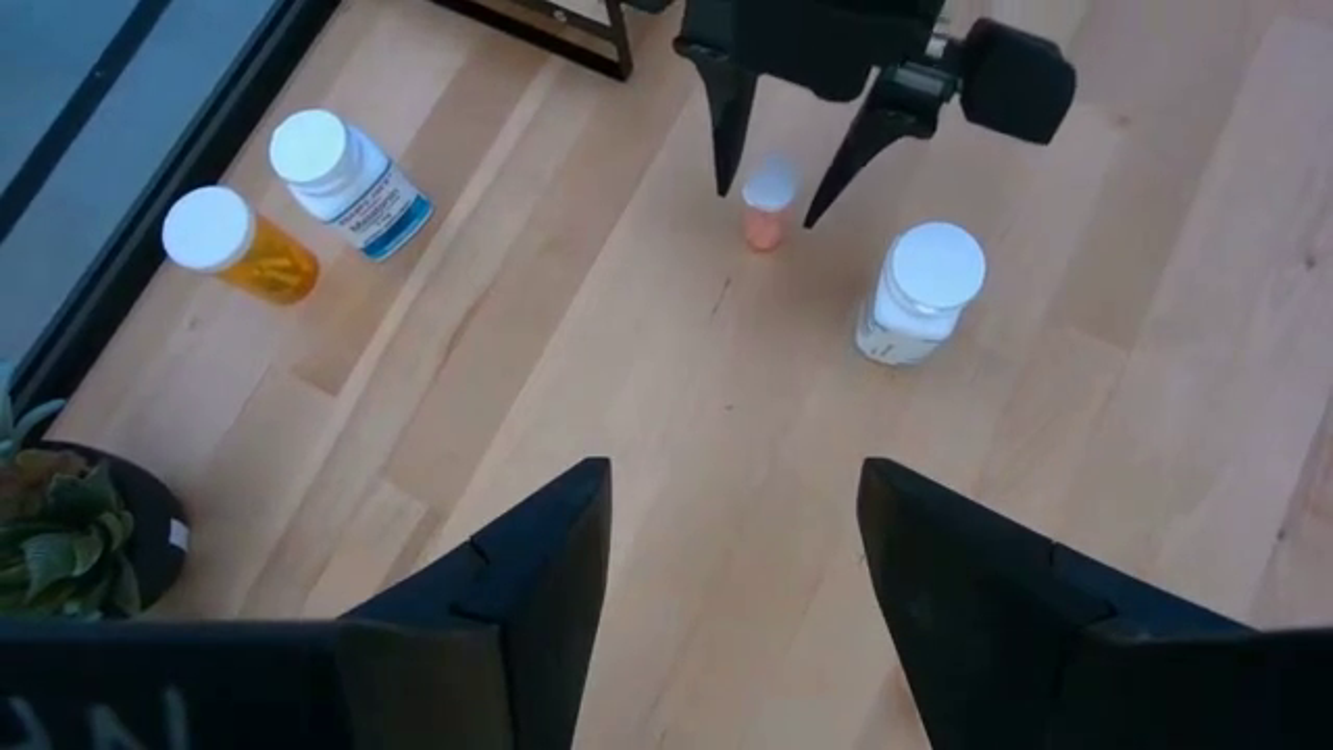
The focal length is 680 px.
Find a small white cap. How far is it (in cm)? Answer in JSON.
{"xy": [938, 261], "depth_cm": 28.6}
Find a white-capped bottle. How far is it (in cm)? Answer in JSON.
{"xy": [348, 186], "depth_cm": 33.5}
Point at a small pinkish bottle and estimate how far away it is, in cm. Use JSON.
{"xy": [771, 186], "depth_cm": 32.4}
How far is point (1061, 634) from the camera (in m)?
0.06
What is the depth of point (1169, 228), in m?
0.36
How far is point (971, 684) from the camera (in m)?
0.07
